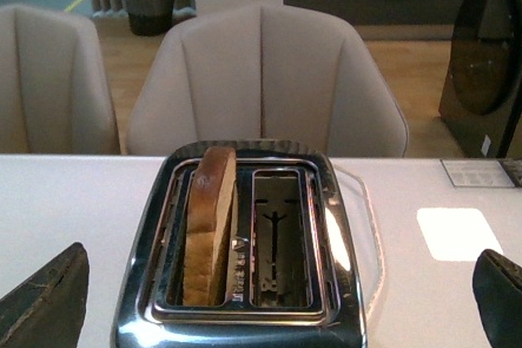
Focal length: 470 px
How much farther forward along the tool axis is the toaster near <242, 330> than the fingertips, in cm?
The toaster near <242, 330> is 10.8 centimeters ahead.
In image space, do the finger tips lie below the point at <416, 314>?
No.
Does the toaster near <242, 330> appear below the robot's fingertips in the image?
Yes.
